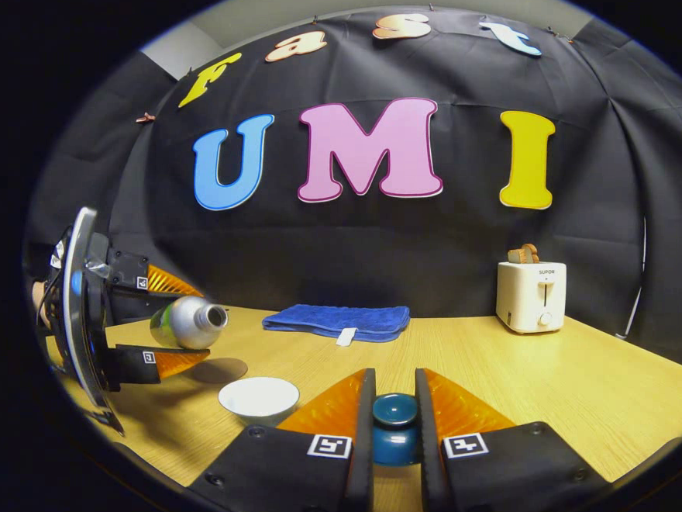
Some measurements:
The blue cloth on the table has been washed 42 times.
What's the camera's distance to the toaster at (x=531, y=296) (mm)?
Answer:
Roughly 365mm
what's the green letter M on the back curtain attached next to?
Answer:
The M is pink, not green, and it sits between the U and the I.
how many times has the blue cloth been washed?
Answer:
42 times
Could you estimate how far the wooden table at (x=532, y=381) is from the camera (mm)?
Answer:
Roughly 215mm
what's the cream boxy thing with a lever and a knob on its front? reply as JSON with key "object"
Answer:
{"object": "toaster"}
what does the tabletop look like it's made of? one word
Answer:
Wood
